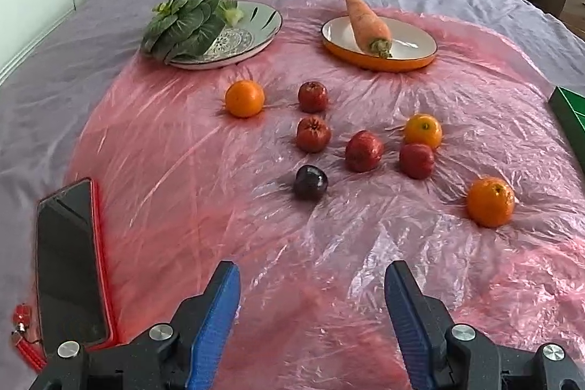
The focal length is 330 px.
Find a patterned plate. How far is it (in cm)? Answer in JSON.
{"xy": [238, 44], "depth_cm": 44.3}
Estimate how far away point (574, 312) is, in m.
0.185
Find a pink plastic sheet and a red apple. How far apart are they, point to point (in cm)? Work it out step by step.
Pink plastic sheet: pixel (193, 181), depth: about 25.6 cm
Red apple: pixel (362, 154), depth: about 27.5 cm
Offset in the image plane: about 14.1 cm
Depth offset = 27.5 - 25.6 = 1.9 cm
Total distance = sqrt(offset in the image plane^2 + depth offset^2) = sqrt(14.1^2 + 1.9^2) = 14.2 cm
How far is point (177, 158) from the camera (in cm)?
27.0
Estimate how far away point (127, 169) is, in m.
0.263
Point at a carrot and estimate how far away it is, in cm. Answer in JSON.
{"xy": [371, 31], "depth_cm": 39.0}
